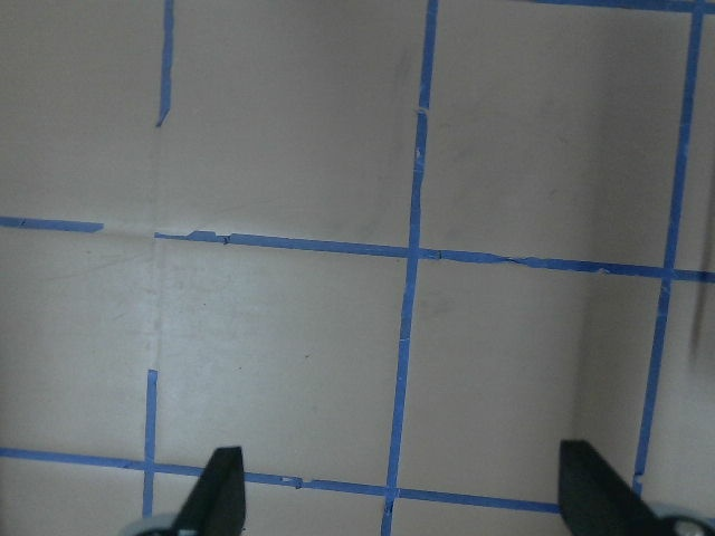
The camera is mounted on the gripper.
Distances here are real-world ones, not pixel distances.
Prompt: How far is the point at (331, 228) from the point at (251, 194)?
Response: approximately 8.2 centimetres

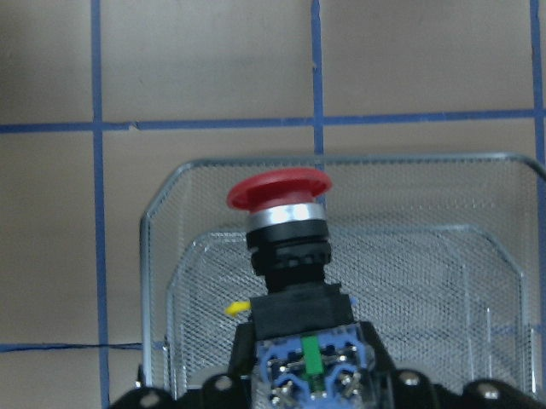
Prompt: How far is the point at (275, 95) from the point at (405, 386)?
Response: approximately 36.2 centimetres

